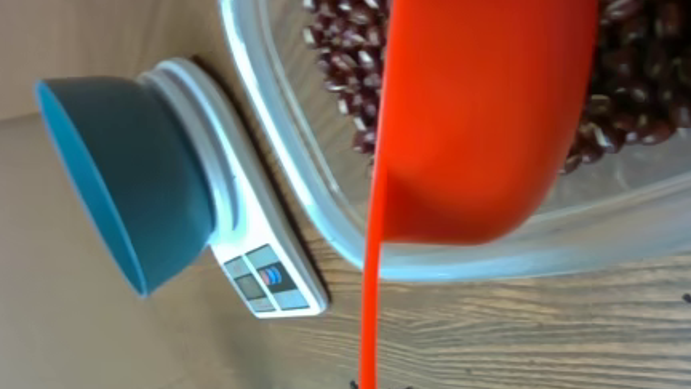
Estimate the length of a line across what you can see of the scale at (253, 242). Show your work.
Actual size ≈ 21.4 cm
Edges: (163, 61), (290, 316)
Size in the image = √((290 − 163)² + (316 − 61)²) = 285 px
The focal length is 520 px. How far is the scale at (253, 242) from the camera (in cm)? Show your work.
Depth = focal length × actual size ÷ size in the image = 520 × 21.4 ÷ 285 = 39.0 cm
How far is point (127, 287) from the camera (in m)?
1.086
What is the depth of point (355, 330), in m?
0.367
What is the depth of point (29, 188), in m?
0.974
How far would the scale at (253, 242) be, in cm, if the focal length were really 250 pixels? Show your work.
Depth = focal length × actual size ÷ size in the image = 250 × 21.4 ÷ 285 = 18.8 cm
